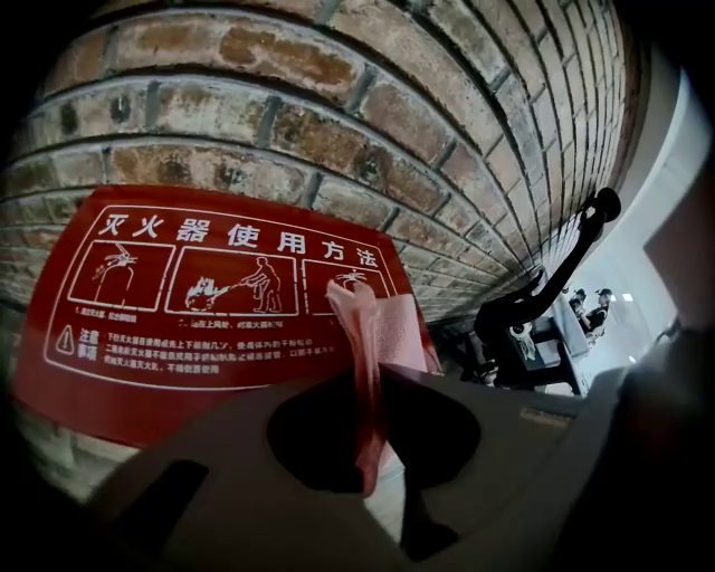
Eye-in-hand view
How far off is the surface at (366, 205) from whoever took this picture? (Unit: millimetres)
about 209 millimetres

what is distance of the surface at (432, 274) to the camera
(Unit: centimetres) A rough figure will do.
about 43 centimetres

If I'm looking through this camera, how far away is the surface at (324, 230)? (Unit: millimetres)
about 164 millimetres

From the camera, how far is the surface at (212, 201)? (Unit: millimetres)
about 110 millimetres

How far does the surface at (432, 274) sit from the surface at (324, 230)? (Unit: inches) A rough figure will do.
about 14 inches

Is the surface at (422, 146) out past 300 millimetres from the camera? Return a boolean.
false

